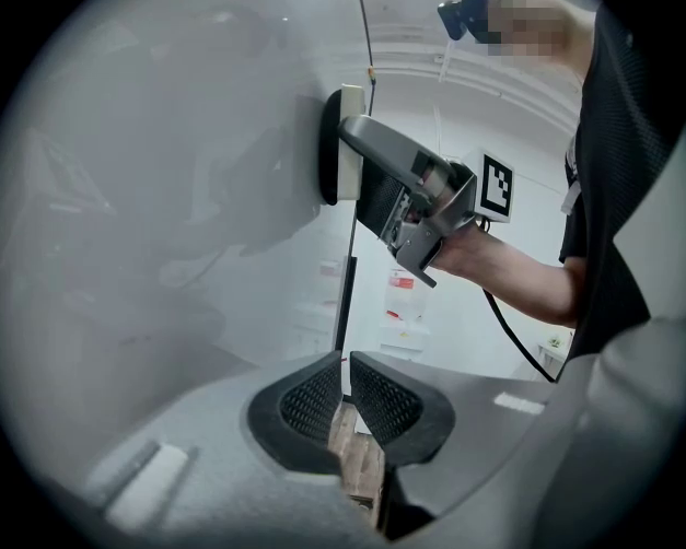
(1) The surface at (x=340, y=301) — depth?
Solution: The camera is 36.3 centimeters from the surface at (x=340, y=301).
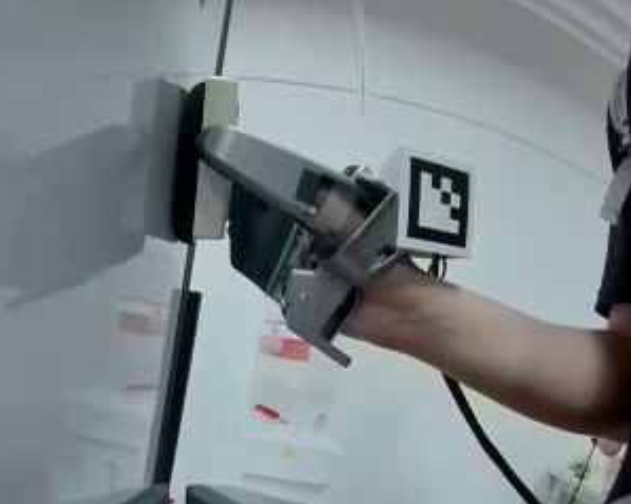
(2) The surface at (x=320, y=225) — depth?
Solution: The camera is 22.0 centimeters from the surface at (x=320, y=225).
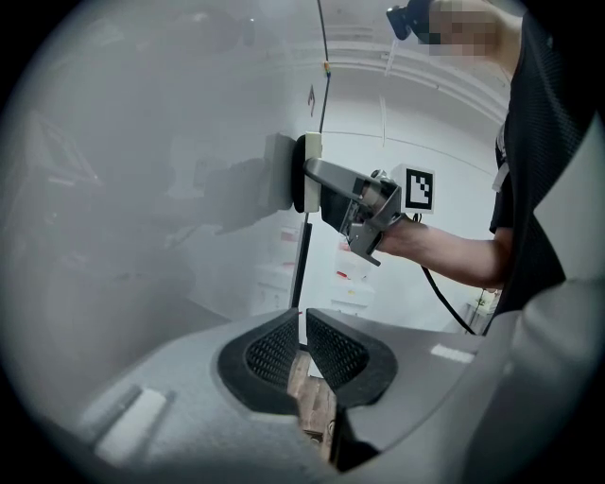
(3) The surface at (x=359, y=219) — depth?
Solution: The camera is 21.6 centimeters from the surface at (x=359, y=219).
